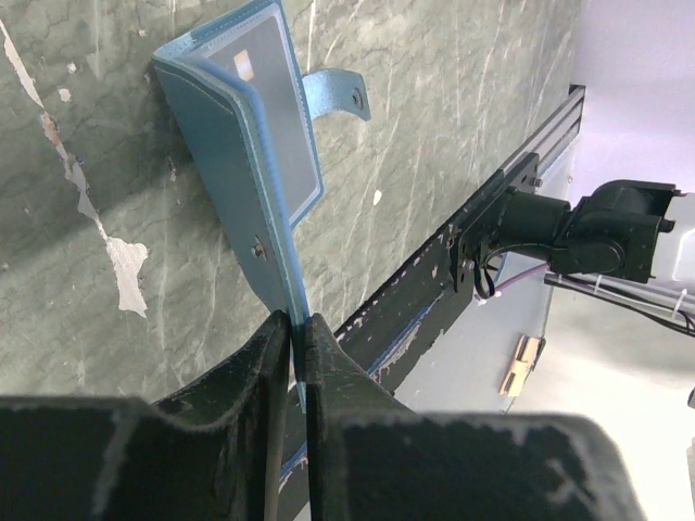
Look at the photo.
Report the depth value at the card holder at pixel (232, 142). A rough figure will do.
The z-distance from the camera to the card holder at pixel (232, 142) is 12 centimeters.
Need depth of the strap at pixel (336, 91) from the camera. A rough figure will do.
The strap at pixel (336, 91) is at a depth of 24 centimeters.
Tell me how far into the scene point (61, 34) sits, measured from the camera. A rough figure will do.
By my estimate, point (61, 34) is 14 centimeters from the camera.
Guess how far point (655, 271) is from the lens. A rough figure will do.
Point (655, 271) has a depth from the camera of 40 centimeters.
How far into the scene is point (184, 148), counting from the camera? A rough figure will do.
From the viewpoint of this photo, point (184, 148) is 19 centimeters away.
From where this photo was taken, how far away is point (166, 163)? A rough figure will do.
The depth of point (166, 163) is 18 centimeters.
